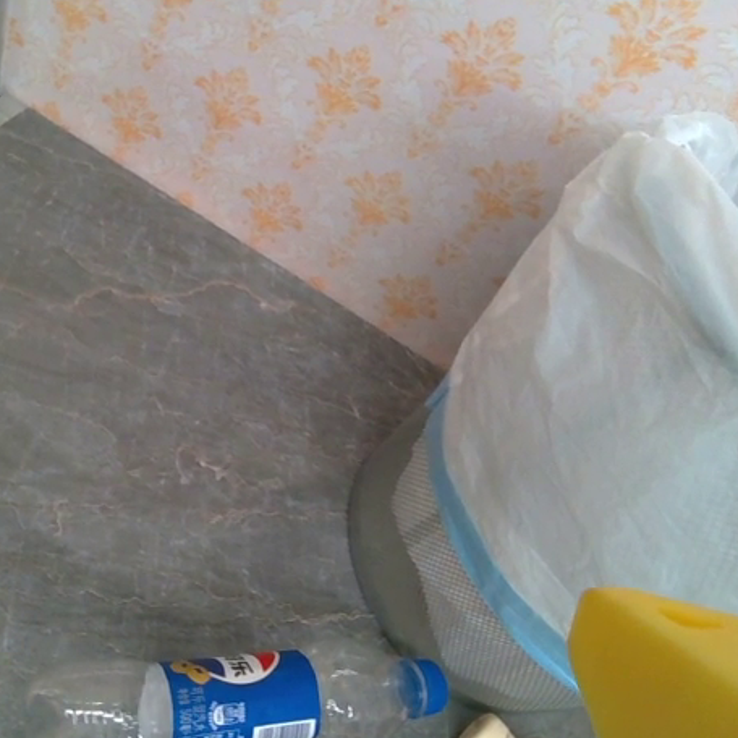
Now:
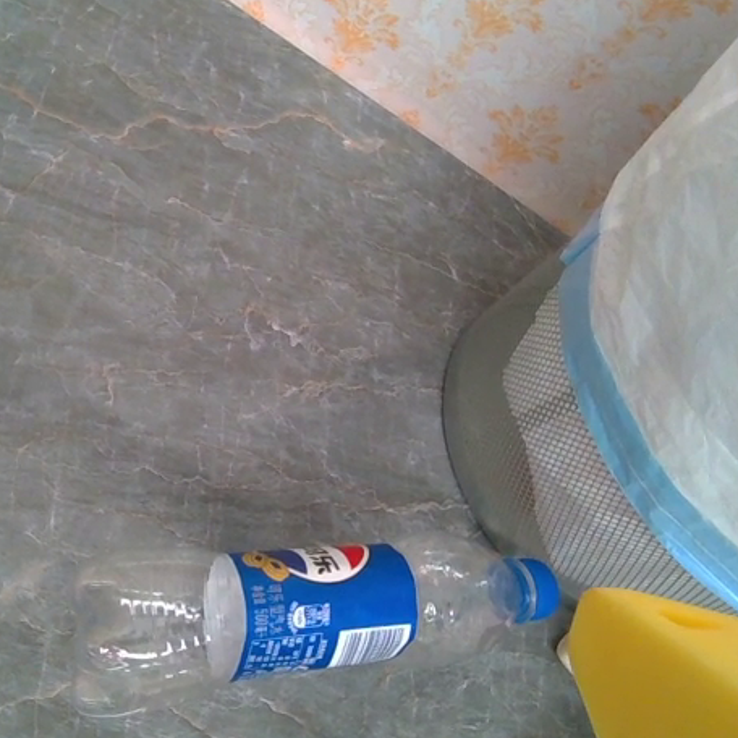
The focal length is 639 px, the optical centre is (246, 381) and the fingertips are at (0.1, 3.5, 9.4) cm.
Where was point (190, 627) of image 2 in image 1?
[126, 732]
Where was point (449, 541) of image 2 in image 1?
[353, 646]
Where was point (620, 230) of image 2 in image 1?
[460, 386]
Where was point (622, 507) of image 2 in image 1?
[482, 608]
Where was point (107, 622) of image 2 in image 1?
[52, 729]
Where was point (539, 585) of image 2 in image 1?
[429, 682]
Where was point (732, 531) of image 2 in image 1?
[554, 622]
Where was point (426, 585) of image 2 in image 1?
[328, 684]
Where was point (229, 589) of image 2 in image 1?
[158, 693]
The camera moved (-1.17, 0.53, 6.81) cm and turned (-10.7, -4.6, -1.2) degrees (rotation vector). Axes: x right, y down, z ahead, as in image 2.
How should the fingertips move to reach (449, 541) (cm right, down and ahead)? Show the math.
Same point in image 1: (353, 646)
Lens distortion: small
Without the rotation = (353, 646) rotated by (10.7, 4.6, 1.2) degrees = (395, 520)
Shift in x = 395 - 449 = -54 px
Pixels from centre = 395 - 246 = 149 px
Depth = (focal length · move right - pixels from centre · move ahead) / shift = (639 · (-1.17) - 149 · 6.81) / (-54) = (-747.63 - 1014.69) / (-54) = -1762.32 / (-54) = 32.6 cm
Right of the camera = (x - centre x) · depth / focal length = (449 - 246) · 32.6 / 639 = 10.4 cm
Down from the camera = (y - centre y) · depth / focal length = (541 - 381) · 32.6 / 639 = 8.2 cm
Offset = (right, down, depth) - fingertips = (10.4, 8.2, 32.6) - (0.1, 3.5, 9.4) = (10.3, 4.7, 23.2) cm
Would closing now pinch that exact spot? no
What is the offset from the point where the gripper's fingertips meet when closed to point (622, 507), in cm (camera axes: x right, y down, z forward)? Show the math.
Same point in image 1: (482, 608)
Lens distortion: small
Without the rotation = (482, 608) rotated by (10.7, 4.6, 1.2) degrees = (526, 491)
Shift in x = 526 - 622 = -96 px
Pixels from centre = 526 - 246 = 280 px
Depth = (focal length · move right - pixels from centre · move ahead) / shift = (639 · (-1.17) - 280 · 6.81) / (-96) = (-747.63 - 1906.8) / (-96) = -2654.43 / (-96) = 27.7 cm
Right of the camera ≈ 16.5 cm
Down from the camera ≈ 5.5 cm
Offset = (right, down, depth) - fingertips = (16.5, 5.5, 27.7) - (0.1, 3.5, 9.4) = (16.4, 2.0, 18.3) cm
Would closing now pinch that exact spot? no
